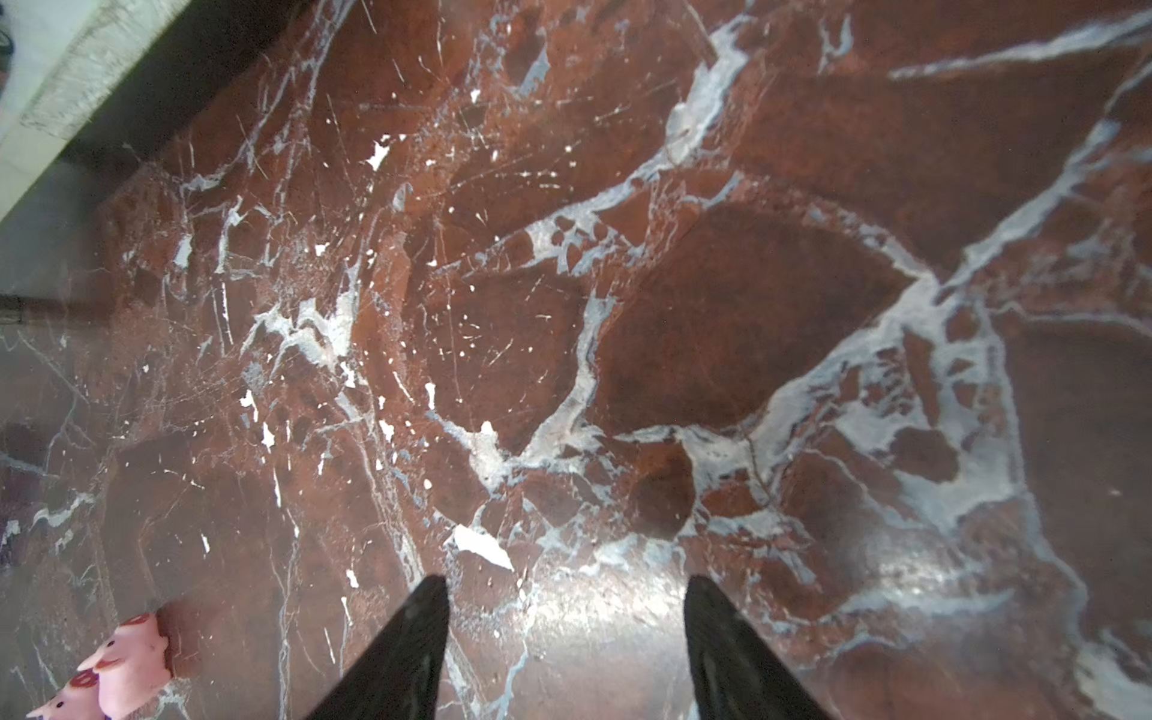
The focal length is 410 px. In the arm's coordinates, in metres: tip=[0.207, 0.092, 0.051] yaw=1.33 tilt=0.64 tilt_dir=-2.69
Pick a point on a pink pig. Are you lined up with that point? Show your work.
Pink pig: pixel (129, 668)
Spot straight below the gripper: (613, 527)
Offset right in the image ≈ -0.278 m
Offset up in the image ≈ -0.108 m
Image right, in the arm's axes = (cos(yaw), sin(yaw)) = (cos(1.33), sin(1.33)) = (0.238, 0.971)
Image up, in the arm's axes = (-sin(yaw), cos(yaw)) = (-0.971, 0.238)
Move = offset right × image right + offset up × image up = -0.278 × (0.238, 0.971) + (-0.108) × (-0.971, 0.238) = (0.039, -0.296) m
New position = tip + move = (0.207, 0.092) + (0.039, -0.296) = (0.246, -0.204) m
Length of the move = √(0.039² + (-0.296)²) = 0.299 m
Lined up (within 0.02 m)? 0.299 ≥ 0.02, so no
